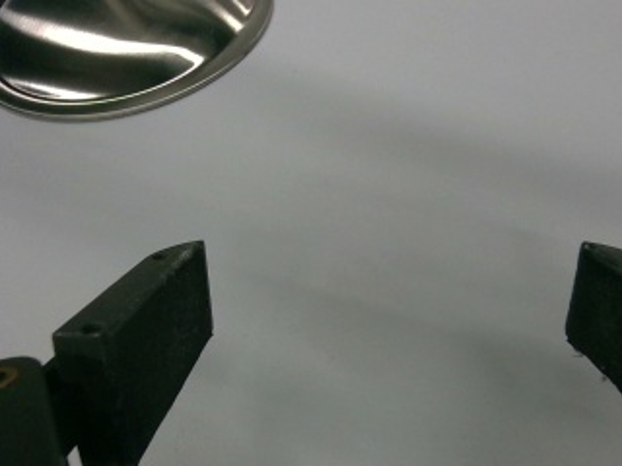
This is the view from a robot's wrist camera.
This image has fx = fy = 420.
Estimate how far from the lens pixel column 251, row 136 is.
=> 16.5 cm
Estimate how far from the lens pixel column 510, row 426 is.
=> 10.5 cm
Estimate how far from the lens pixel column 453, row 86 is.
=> 16.7 cm
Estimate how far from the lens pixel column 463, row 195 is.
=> 14.1 cm
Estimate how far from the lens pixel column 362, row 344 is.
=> 12.0 cm
